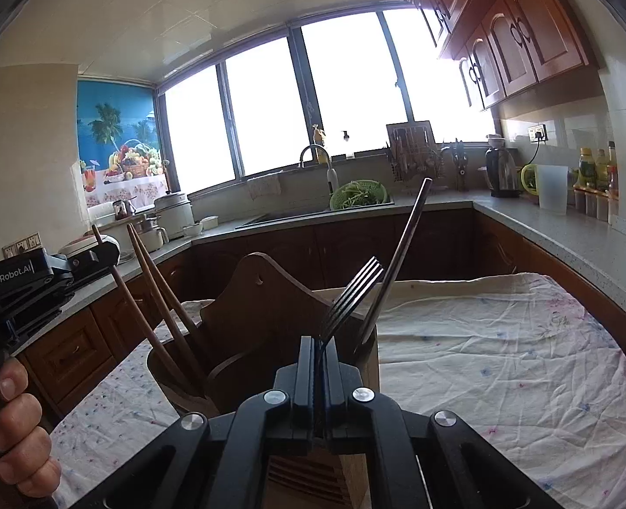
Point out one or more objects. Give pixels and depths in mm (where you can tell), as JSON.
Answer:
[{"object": "sink", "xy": [291, 215]}, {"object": "kettle", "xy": [501, 172], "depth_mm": 941}, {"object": "green colander", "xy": [358, 195], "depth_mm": 1375}, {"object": "translucent jug", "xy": [552, 188]}]

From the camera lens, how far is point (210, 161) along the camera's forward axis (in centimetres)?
204.0

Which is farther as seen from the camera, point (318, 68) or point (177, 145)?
point (177, 145)

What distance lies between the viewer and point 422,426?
63 millimetres

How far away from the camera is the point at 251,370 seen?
0.146 meters

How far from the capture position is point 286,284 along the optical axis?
15.8 centimetres

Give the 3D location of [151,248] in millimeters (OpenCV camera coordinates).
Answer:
(-931, -49, 1342)

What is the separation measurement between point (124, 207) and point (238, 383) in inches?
73.75

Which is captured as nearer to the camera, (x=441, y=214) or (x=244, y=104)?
(x=441, y=214)

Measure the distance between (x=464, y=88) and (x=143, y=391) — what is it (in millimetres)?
1987

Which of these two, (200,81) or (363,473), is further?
(200,81)

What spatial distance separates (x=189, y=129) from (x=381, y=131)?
5.243ft

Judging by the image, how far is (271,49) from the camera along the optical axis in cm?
164.3

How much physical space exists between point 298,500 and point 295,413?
16.3cm

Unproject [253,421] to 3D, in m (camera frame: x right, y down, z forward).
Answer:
(-0.017, 0.047, 0.064)

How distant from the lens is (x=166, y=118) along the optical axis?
1.972m

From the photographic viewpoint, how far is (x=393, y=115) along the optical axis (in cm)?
159.4

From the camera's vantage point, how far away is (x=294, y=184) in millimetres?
1717
